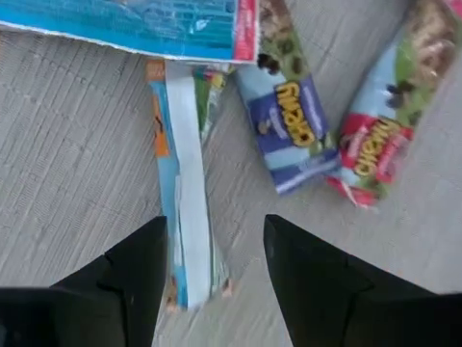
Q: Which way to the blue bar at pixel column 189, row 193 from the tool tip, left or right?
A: left
